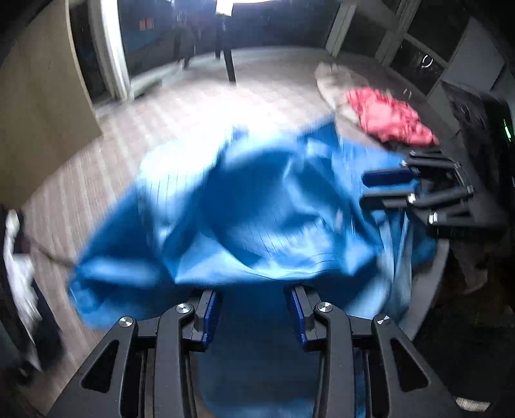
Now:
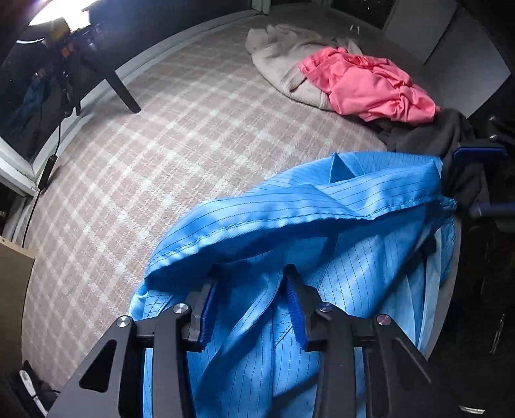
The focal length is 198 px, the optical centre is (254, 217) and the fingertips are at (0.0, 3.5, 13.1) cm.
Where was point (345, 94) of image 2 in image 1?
[371, 117]
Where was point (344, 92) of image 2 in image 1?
[371, 116]
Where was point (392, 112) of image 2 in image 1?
[399, 134]
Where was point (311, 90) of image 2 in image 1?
[350, 110]
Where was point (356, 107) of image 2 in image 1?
[376, 128]
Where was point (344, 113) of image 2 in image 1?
[369, 130]
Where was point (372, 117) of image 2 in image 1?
[386, 139]
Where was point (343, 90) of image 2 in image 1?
[370, 114]
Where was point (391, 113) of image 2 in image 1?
[398, 135]
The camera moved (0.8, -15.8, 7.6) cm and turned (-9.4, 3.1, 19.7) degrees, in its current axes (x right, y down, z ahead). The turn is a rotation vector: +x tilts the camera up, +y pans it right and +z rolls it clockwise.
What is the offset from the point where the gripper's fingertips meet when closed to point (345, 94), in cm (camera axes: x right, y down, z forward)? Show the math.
Match in image 1: (371, 117)
Lens distortion: too large to triangulate
Depth by eye ≈ 22.0 cm
Right of the camera ≈ 12.9 cm
Down from the camera ≈ -17.4 cm
Offset = (right, down, depth) - fingertips = (12.9, -17.4, 22.0) - (0.0, 3.5, 13.1) = (12.9, -20.9, 8.9) cm
Would closing now pinch that exact spot? no
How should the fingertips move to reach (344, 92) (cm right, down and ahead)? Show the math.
Match in image 1: (371, 116)
Lens distortion: too large to triangulate
Depth by eye ≈ 21.8 cm
Right of the camera ≈ 12.7 cm
Down from the camera ≈ -17.6 cm
Offset = (right, down, depth) - fingertips = (12.7, -17.6, 21.8) - (0.0, 3.5, 13.1) = (12.7, -21.1, 8.7) cm
Would closing now pinch that exact spot? no
